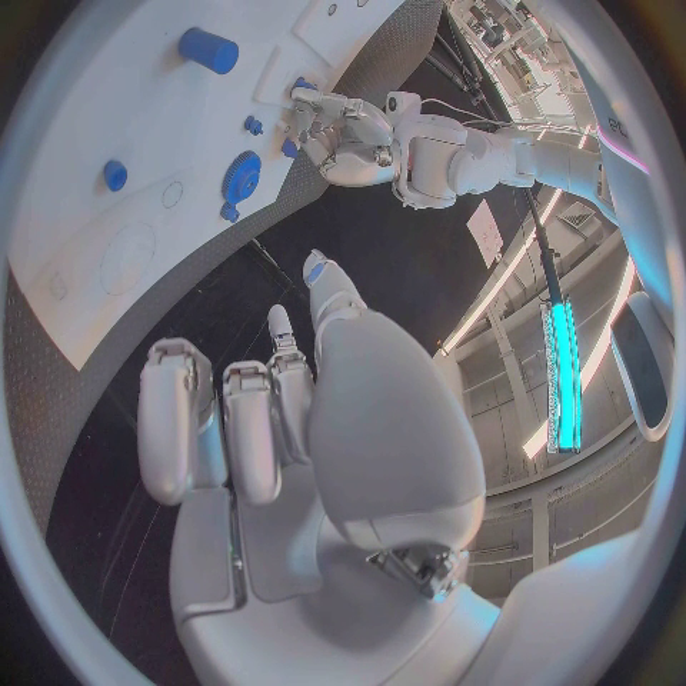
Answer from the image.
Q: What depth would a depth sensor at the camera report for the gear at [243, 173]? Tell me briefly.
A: Depth: 7.1 in.
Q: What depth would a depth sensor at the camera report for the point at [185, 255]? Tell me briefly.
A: Depth: 7.6 in.
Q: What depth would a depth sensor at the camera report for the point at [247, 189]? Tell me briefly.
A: Depth: 8.0 in.
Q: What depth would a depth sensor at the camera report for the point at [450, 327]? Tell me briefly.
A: Depth: 43.1 in.
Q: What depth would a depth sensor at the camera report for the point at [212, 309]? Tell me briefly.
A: Depth: 26.6 in.
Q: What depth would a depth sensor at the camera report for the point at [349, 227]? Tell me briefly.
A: Depth: 36.7 in.
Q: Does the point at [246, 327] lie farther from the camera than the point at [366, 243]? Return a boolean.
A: False
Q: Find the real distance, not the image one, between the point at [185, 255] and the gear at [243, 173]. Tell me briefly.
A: Just about 4.4 in.
